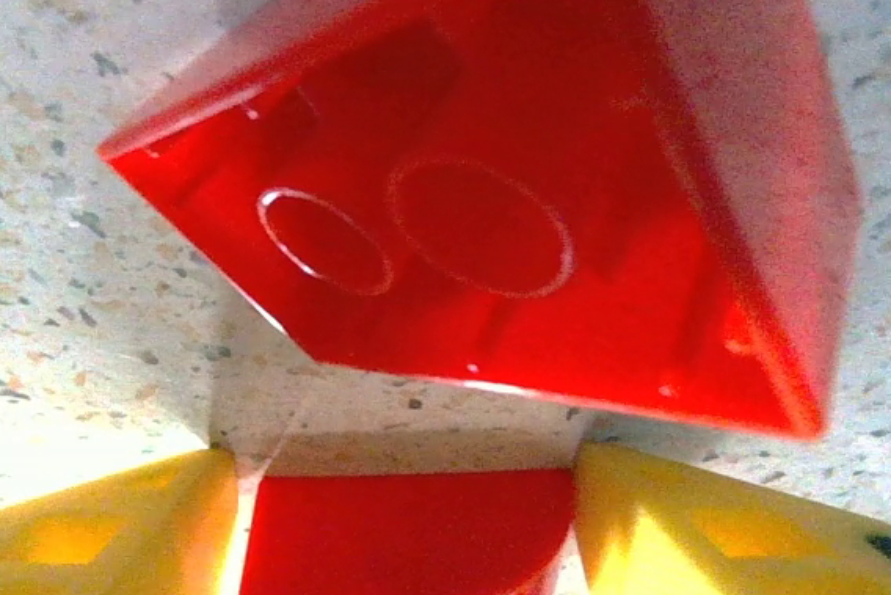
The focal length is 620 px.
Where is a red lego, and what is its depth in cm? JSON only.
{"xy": [394, 547], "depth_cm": 8.4}
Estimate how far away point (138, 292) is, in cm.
7.2
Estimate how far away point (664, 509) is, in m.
0.07
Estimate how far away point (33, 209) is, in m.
0.07
